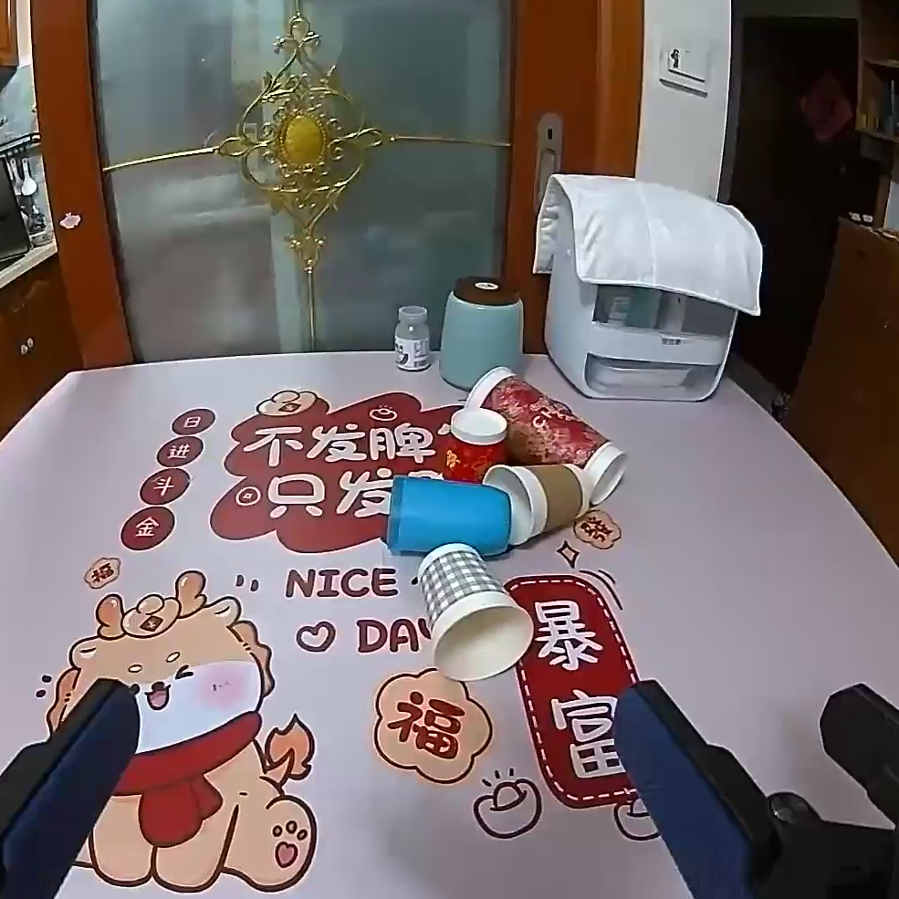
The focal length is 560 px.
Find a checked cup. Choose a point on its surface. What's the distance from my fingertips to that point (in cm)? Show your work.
Where the fingertips would meet: pixel (369, 672), depth ≈ 13.1 cm
Checked cup: pixel (469, 608), depth ≈ 36.0 cm
Forward = object depth − fingertip depth = 36.0 − 13.1 = 22.9 cm
Right of the fingertips ≈ 6.5 cm
Down from the fingertips ≈ 1.9 cm
Total distance = √(forward² + right² + down²) = √(22.9² + 6.5² + 1.9²) = 23.9 cm
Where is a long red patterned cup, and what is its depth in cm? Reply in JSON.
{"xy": [548, 432], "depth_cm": 53.8}
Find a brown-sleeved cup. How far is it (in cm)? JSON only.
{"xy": [548, 495], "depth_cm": 47.1}
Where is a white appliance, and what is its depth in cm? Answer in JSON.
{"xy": [638, 345], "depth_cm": 65.1}
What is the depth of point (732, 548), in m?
0.50
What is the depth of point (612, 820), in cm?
30.6
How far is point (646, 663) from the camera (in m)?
0.40
